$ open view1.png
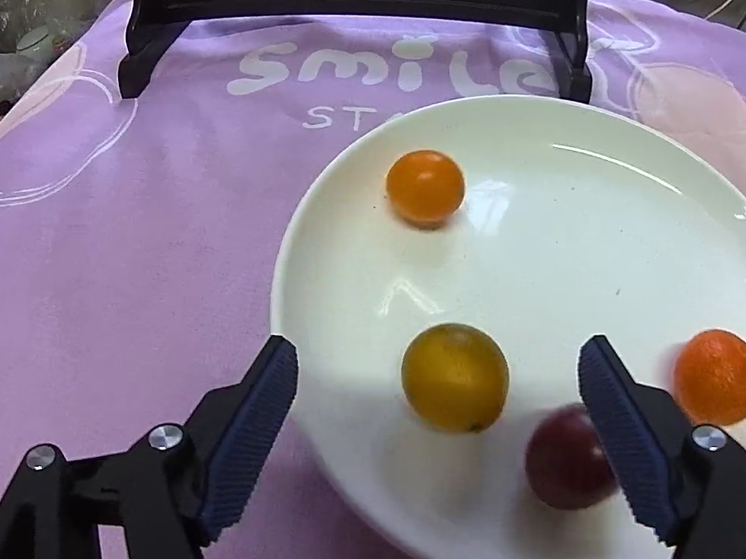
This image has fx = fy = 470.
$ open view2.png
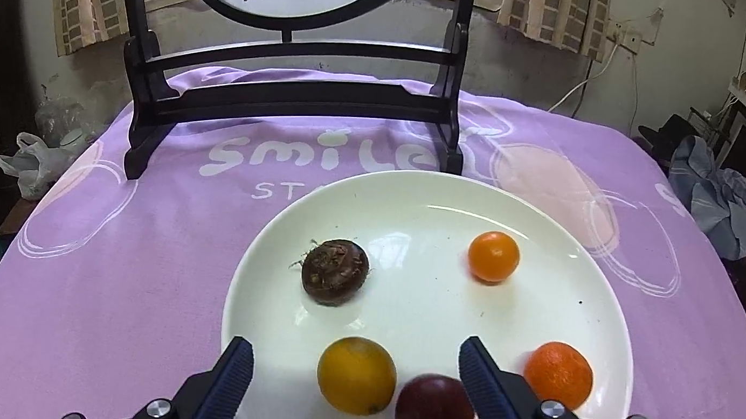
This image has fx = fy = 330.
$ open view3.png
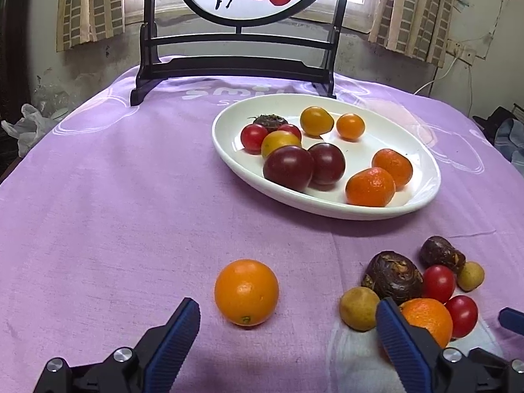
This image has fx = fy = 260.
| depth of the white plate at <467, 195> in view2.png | 25.3cm |
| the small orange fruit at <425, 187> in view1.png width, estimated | 3.6cm |
